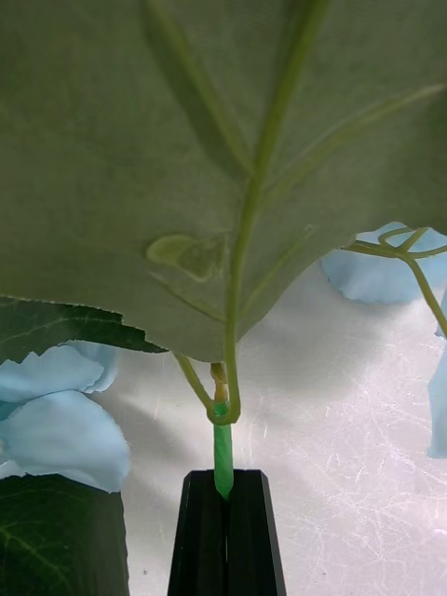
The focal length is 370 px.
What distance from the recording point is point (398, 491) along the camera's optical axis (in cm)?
12.3

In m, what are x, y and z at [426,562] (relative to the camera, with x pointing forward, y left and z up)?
(0.127, -0.073, -0.092)

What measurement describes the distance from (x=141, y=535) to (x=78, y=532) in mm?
52

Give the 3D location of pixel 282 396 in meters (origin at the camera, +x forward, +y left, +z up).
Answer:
(0.120, -0.021, -0.032)

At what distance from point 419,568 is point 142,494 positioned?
0.332 feet

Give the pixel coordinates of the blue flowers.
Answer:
(56, 427)

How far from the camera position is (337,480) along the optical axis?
12.4 centimetres

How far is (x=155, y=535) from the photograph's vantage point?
137mm

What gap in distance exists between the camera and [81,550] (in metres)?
0.093

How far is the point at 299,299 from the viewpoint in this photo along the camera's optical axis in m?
0.114

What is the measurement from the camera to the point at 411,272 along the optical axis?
0.358ft

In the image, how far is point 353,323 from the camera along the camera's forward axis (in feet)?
0.372

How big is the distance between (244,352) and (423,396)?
0.191ft

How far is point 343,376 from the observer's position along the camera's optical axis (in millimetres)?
117

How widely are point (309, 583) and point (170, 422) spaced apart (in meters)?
0.080

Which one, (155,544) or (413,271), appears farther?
(155,544)
